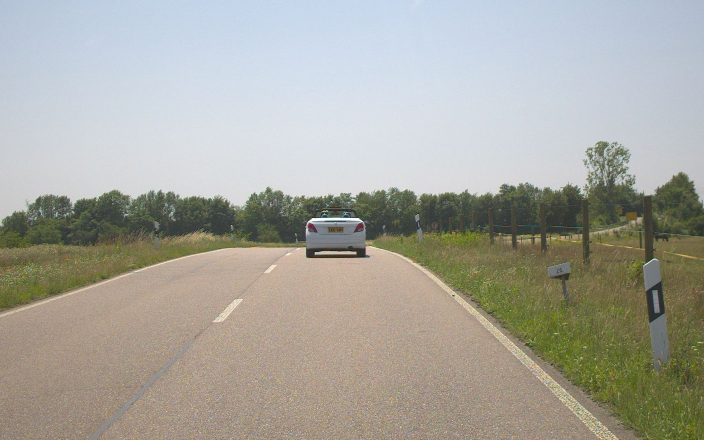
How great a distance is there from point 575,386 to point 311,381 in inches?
82.2

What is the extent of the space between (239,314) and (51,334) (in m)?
2.86

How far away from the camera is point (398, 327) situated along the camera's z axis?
15.2m

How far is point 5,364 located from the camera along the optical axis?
1211 centimetres

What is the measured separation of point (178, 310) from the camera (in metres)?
17.6

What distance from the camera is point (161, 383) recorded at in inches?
420

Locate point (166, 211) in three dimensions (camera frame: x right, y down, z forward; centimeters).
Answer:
(-576, -27, 4183)

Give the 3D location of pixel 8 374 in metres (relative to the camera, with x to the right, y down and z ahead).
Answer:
(-2.92, 1.30, 11.43)

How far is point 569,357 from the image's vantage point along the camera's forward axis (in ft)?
38.8

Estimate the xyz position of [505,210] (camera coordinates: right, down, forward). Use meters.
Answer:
(4.50, -0.29, 39.39)

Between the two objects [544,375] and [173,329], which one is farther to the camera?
[173,329]

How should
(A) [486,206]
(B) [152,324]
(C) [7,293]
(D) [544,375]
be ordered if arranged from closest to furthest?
(D) [544,375], (B) [152,324], (C) [7,293], (A) [486,206]

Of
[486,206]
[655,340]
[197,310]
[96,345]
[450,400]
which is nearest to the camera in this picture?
[450,400]

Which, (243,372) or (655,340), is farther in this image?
(655,340)

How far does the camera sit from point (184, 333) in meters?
14.5

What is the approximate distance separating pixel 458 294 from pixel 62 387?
10.3m

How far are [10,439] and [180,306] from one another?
32.4 ft

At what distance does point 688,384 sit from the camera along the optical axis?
9.10 m

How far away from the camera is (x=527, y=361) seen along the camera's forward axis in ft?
39.7

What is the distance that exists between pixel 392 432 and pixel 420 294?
11.5 metres

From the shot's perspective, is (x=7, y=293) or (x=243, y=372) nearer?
(x=243, y=372)

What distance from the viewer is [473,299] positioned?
19.2 m

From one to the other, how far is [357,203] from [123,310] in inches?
830
